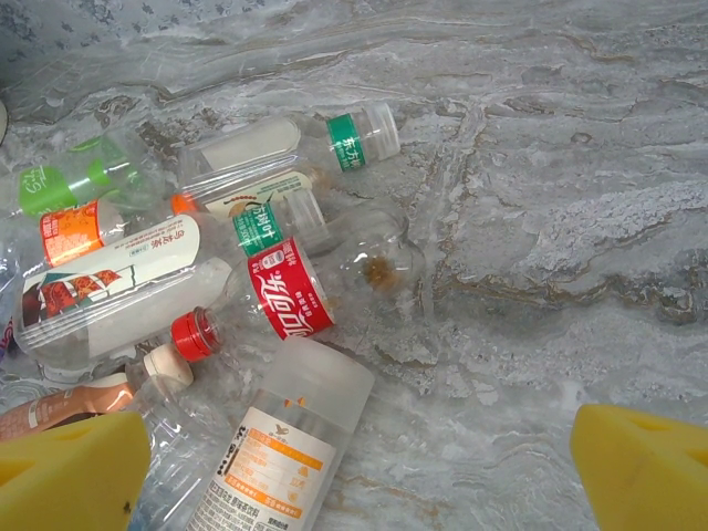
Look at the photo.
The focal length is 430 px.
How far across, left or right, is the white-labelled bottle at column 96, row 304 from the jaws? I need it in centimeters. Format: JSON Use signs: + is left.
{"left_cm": 15.9}
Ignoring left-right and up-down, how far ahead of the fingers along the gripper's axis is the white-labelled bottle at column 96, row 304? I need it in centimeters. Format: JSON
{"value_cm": 15.9}
